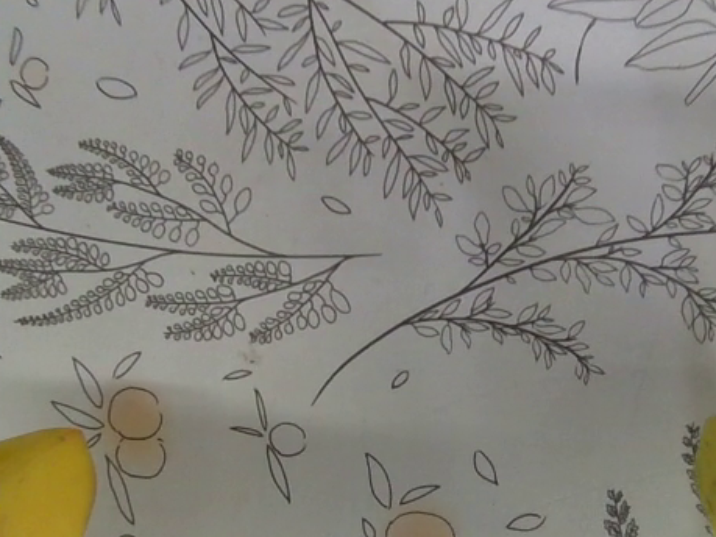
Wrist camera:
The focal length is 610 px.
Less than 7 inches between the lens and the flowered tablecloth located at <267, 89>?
Yes
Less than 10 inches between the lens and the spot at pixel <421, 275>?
Yes
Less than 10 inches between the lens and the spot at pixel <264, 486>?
Yes
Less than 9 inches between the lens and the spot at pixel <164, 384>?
Yes
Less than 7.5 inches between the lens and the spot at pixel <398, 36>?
Yes
